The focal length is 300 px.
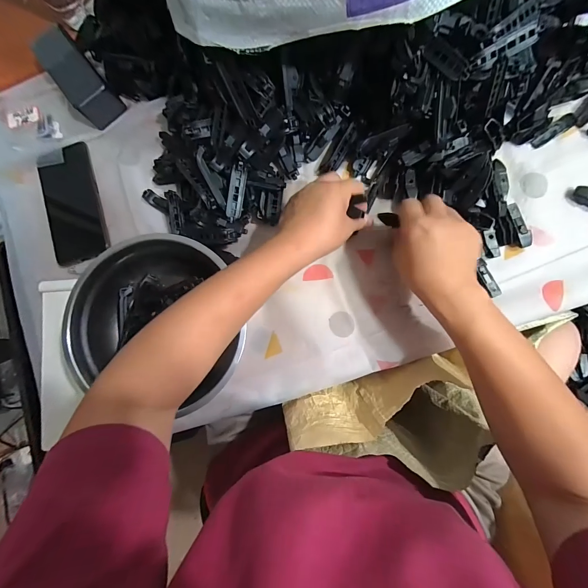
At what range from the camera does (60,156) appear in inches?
16.17

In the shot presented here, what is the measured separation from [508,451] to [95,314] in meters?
0.46

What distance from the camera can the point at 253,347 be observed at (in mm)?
378

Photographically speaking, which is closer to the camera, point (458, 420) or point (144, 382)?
point (144, 382)

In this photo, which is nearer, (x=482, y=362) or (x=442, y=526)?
(x=442, y=526)

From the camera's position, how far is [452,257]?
0.936 ft

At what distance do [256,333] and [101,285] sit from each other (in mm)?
194

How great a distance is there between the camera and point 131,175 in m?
0.41

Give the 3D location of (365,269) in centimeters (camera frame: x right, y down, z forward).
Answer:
(9.0, -3.1, 37.9)

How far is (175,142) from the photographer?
1.304ft

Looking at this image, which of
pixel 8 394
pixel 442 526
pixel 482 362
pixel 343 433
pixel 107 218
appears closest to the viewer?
pixel 442 526

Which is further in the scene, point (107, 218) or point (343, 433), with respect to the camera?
point (107, 218)

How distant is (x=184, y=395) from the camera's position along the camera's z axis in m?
0.26

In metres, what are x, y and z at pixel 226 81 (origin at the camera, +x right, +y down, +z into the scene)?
(-0.070, -0.219, 0.309)

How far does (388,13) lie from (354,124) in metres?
0.14

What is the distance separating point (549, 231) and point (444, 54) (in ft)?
0.77

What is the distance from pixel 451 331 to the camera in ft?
0.92

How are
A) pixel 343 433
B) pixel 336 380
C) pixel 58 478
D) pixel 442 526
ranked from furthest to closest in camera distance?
pixel 336 380 > pixel 343 433 > pixel 442 526 > pixel 58 478

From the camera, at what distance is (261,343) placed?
0.38 meters

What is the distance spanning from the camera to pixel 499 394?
0.26m

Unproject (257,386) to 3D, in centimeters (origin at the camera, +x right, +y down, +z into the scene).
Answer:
(-4.6, 11.7, 37.6)

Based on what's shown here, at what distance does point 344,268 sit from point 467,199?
0.525 ft

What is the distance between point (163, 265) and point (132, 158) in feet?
0.52
